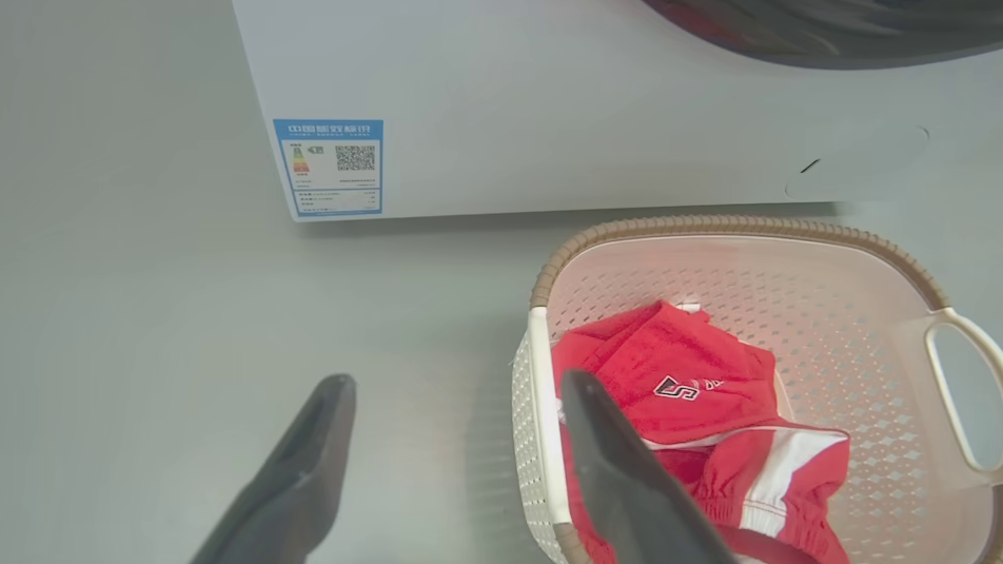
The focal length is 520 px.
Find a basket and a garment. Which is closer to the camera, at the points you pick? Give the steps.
Basket: pixel (807, 286), depth ≈ 37.4 cm
Garment: pixel (760, 465), depth ≈ 31.3 cm
Depths: 31.3 < 37.4
Answer: garment
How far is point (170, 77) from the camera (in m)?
0.479
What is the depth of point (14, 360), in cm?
38.1
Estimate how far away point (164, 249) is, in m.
0.425
